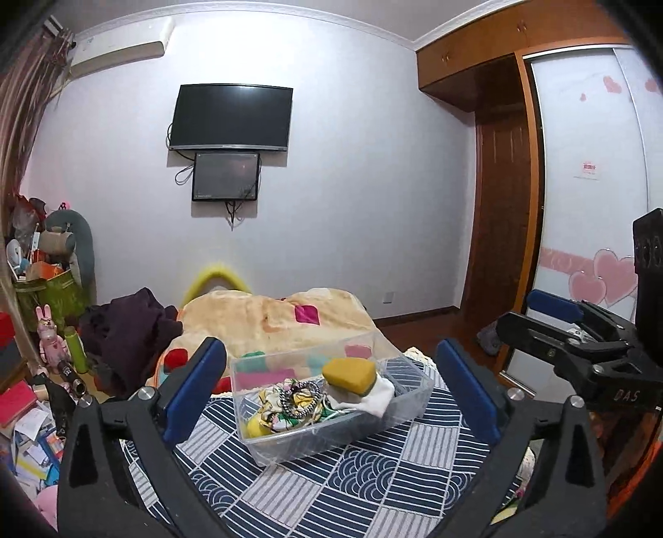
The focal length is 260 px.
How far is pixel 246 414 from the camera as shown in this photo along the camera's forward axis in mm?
323

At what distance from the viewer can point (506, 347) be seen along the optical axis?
118.0cm

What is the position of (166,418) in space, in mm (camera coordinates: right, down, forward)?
(-55, 50, 60)

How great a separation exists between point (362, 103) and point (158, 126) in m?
1.41

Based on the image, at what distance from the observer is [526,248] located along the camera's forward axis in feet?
3.50

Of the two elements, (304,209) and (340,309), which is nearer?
(340,309)

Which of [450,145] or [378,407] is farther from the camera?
[450,145]

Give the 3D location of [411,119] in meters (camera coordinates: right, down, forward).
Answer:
(0.644, -1.204, 1.744)

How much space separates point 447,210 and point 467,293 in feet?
2.73

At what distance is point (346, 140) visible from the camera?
5.263 feet

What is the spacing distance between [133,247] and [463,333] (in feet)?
8.48

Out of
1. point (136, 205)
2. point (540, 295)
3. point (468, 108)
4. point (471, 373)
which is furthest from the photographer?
point (468, 108)

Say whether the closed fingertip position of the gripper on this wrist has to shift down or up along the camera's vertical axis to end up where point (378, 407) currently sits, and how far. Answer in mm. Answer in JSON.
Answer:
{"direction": "down", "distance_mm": 127}

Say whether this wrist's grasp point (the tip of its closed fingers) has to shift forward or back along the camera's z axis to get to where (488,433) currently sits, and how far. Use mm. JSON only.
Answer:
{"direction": "back", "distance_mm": 68}

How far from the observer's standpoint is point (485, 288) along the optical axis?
200.8cm

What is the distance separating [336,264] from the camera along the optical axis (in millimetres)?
1796

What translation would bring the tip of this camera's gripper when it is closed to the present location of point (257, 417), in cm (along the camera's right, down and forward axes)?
(-9.3, 15.4, 14.1)

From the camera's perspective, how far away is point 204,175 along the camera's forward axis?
49.78 inches

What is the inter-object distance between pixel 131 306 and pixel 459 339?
2141 millimetres

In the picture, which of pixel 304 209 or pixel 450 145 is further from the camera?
pixel 450 145

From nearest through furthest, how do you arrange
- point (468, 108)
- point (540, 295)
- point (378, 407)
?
point (540, 295), point (378, 407), point (468, 108)

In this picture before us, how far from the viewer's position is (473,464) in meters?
0.22

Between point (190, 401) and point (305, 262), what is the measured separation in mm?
1639

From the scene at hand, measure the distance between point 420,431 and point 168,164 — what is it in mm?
1687

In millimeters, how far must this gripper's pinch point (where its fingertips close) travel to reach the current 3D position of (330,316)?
776

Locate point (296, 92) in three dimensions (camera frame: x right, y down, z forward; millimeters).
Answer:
(-238, -1165, 1392)

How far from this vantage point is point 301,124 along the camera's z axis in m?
1.47
